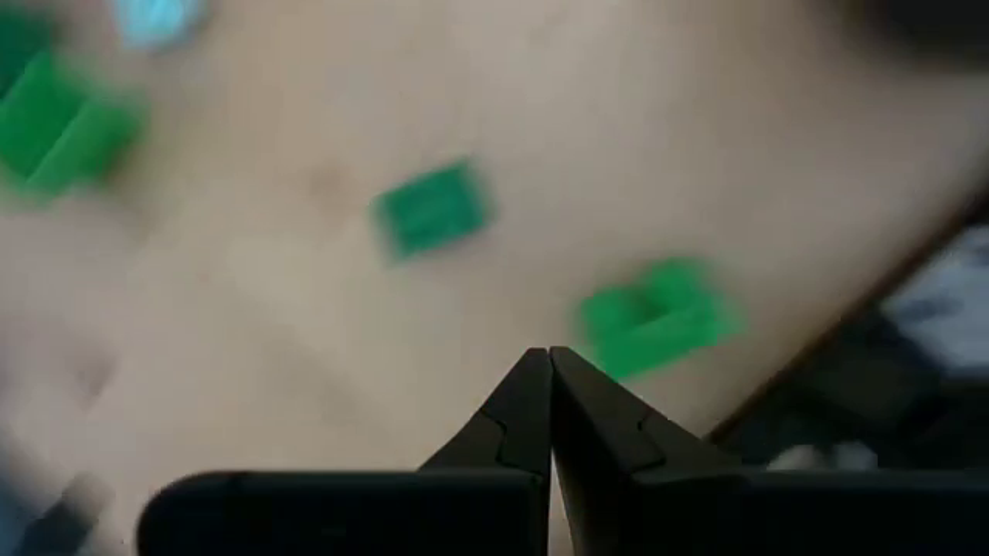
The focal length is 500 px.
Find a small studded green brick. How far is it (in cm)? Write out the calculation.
Pixel: (430, 210)
Edge pixels: (384, 228), (481, 192)
Span in the image = √((481 - 384)² + (228 - 192)²) = 103 px
Real span ≈ 5.1 cm
Depth = focal length · real span / span in the image = 500 · 5.1 / 103 = 24.8 cm
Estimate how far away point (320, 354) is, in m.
0.264
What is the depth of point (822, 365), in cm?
22.6
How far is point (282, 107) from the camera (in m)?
0.250
